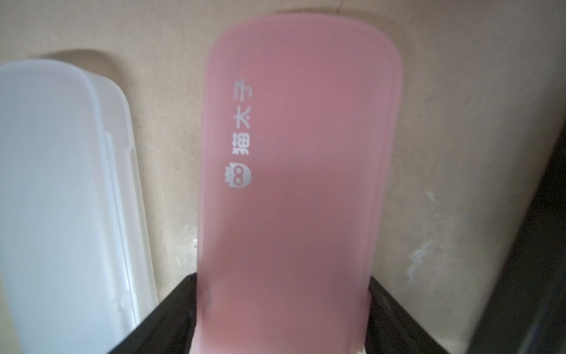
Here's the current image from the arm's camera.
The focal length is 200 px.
distance from camera to the surface at (428, 314), in cm? Tell me briefly.
Along the camera's viewing axis, the surface at (428, 314) is 9.9 cm out.
How far away from the viewer does the surface at (59, 228) sit, in cm? Tell me briefly.
The surface at (59, 228) sits 11.3 cm from the camera.
is the surface at (136, 87) closer than 20 cm to the camera
Answer yes or no.
Yes.
Report the depth value at the surface at (397, 173). I need it in cm. Tell me briefly.
The depth of the surface at (397, 173) is 9.2 cm.
More than 20 cm between the camera and the surface at (500, 172)? Answer yes or no.
No.
The surface at (134, 54) — depth, in cm? Tell me briefly.
Relative to the camera, the surface at (134, 54) sits at a depth of 9.6 cm.
